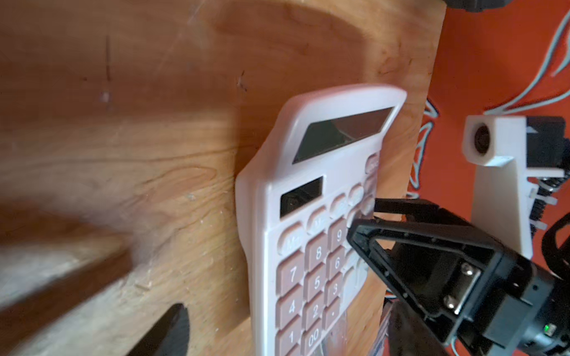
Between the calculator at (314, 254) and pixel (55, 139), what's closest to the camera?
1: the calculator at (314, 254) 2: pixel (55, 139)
2
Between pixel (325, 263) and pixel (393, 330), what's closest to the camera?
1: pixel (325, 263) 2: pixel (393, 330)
2
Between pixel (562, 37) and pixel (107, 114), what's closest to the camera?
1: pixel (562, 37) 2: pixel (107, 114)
2
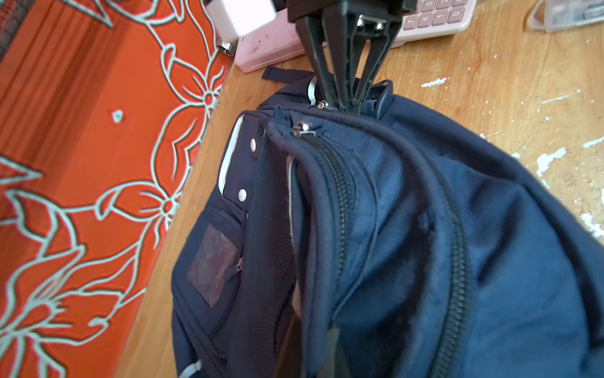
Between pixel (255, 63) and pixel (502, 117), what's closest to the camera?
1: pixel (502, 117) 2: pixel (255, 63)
1
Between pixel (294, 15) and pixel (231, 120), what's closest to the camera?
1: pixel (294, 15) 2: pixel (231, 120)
1
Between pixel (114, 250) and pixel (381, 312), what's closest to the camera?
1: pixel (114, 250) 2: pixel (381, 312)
2
